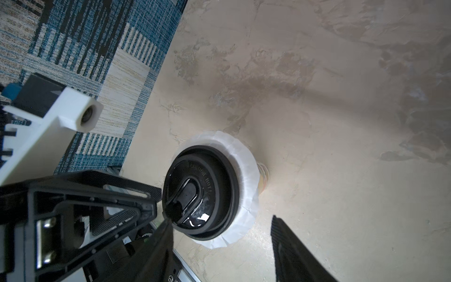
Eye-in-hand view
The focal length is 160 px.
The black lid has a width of 0.08 m.
